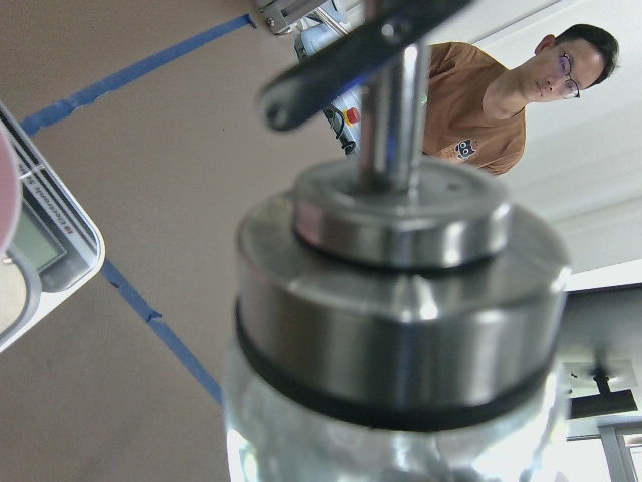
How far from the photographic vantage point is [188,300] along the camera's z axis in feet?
1.063

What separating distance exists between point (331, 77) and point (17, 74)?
20.2cm

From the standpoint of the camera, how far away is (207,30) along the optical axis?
442 mm

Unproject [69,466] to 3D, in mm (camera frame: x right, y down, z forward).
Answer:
(-125, 112, 228)

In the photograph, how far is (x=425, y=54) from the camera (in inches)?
7.39

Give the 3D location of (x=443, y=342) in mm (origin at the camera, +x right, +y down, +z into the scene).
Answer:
(55, 47, 211)

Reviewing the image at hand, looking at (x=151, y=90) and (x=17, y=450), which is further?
(x=151, y=90)

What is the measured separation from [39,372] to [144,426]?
0.227 ft

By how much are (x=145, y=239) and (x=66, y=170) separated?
63mm

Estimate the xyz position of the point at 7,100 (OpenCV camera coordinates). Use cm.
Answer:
(-17.4, -7.7, 25.6)

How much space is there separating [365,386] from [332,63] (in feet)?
0.451

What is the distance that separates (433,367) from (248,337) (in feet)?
0.319

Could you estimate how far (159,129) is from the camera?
1.149ft

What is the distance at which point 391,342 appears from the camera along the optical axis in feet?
0.664

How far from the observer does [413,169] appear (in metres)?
0.241

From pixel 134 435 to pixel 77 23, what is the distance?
0.269 meters

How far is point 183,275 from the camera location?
32.7 centimetres

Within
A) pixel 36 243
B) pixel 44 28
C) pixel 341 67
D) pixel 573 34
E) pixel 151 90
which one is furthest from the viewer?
pixel 573 34

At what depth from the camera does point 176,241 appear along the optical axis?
0.331m

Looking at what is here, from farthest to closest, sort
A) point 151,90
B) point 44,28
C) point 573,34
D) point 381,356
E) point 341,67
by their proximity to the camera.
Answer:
point 573,34 → point 151,90 → point 44,28 → point 381,356 → point 341,67

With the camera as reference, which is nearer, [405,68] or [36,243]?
[405,68]

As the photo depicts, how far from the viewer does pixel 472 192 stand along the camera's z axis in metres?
0.275
